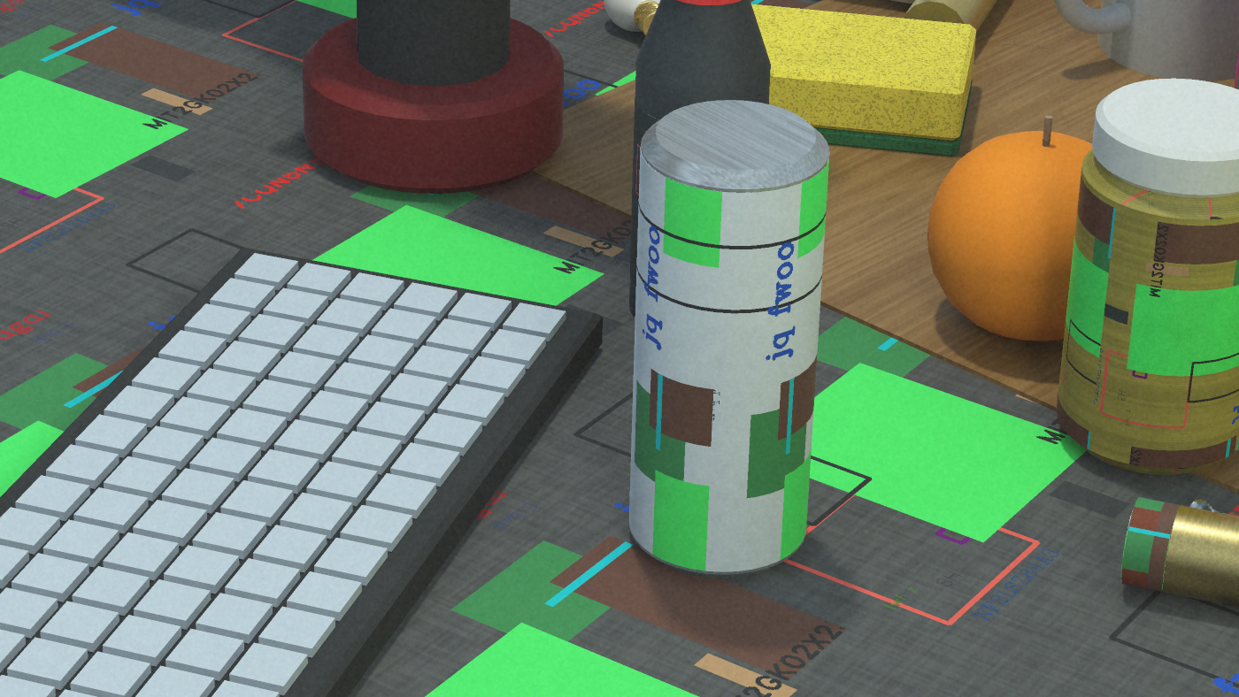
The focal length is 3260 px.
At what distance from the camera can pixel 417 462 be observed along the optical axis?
979 mm

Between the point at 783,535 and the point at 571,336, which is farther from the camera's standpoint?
the point at 571,336

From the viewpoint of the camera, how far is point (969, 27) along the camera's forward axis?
48.82 inches

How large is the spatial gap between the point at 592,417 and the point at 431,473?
0.268ft

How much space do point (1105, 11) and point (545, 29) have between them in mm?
221

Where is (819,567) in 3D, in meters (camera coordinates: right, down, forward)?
(0.059, 0.065, 0.965)

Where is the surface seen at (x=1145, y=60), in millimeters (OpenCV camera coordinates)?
(205, -112, 1272)

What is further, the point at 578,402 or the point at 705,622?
the point at 578,402

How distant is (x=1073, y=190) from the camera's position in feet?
3.436

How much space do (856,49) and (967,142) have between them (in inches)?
2.15

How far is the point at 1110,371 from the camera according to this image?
996 mm

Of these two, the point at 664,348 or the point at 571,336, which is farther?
the point at 571,336

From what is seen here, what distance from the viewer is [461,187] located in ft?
3.823

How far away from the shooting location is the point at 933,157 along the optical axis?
1.204m

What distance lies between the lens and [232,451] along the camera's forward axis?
3.222 ft

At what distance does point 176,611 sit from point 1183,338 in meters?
0.312

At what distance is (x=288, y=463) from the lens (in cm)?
97.7
